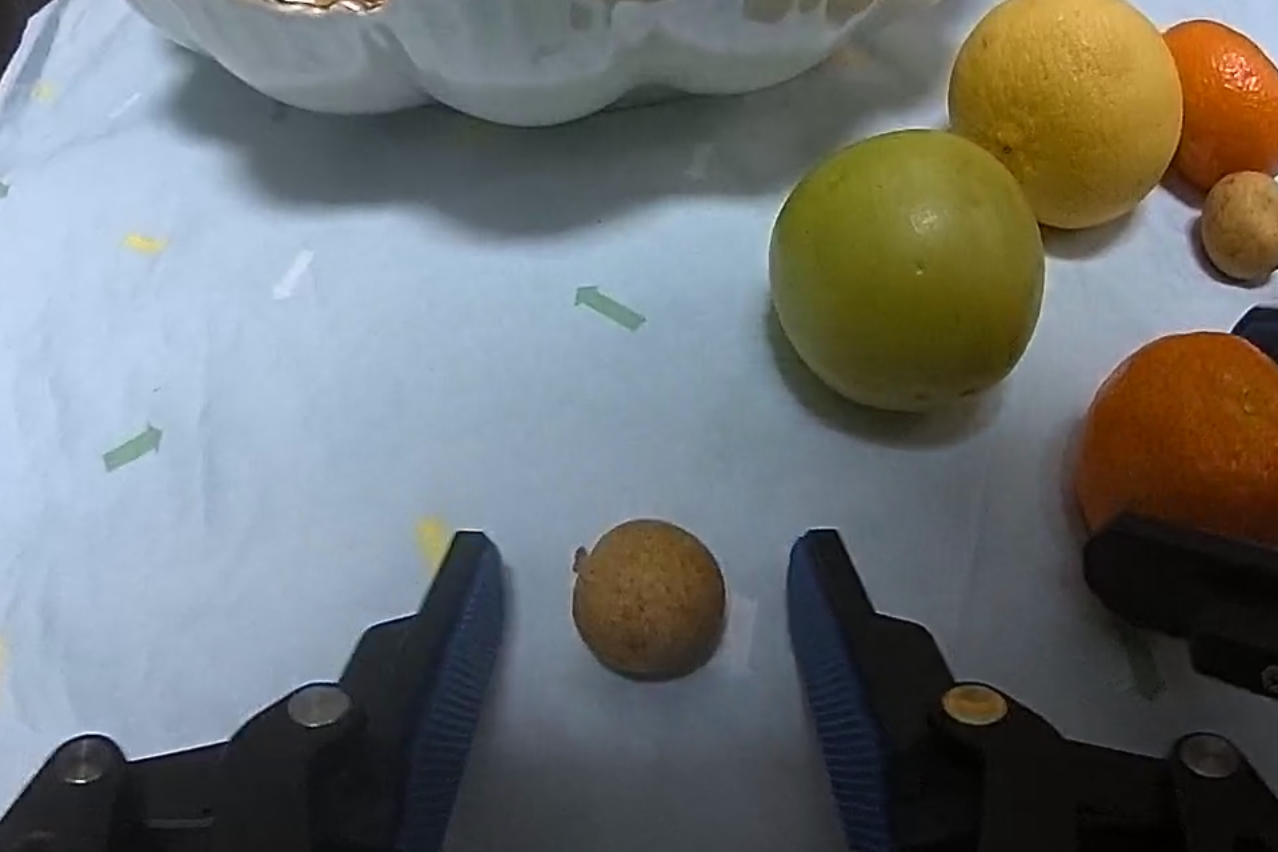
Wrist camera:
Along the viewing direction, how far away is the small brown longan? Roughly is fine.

0.11m, roughly.

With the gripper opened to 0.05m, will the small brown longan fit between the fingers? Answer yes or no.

yes

